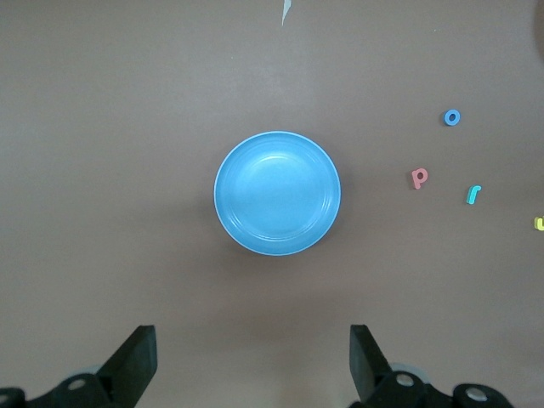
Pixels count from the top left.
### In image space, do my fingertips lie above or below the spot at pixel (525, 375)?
above

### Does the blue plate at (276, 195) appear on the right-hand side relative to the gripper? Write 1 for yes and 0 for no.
1

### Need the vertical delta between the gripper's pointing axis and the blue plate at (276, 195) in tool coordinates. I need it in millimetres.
up 50 mm

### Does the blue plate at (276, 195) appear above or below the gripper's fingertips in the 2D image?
above

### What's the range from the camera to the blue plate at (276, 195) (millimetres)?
532 mm

